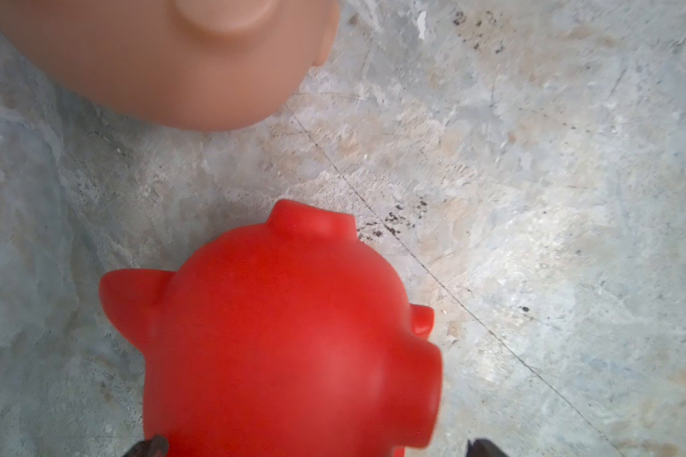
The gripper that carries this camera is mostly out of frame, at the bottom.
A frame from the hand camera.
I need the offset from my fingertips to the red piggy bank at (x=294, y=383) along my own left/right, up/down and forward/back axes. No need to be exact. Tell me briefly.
0 centimetres left, 2 centimetres up and 0 centimetres forward.
